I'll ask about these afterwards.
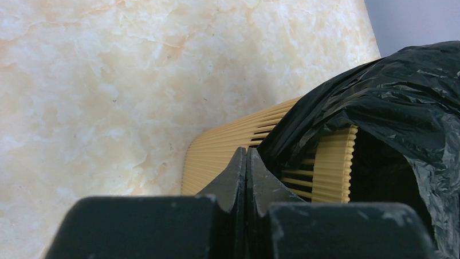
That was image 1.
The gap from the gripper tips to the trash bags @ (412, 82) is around 3.6 inches.
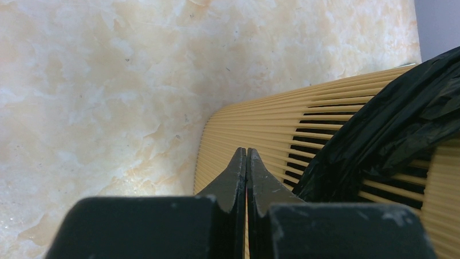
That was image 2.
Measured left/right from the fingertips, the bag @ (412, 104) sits 3.1 inches right.
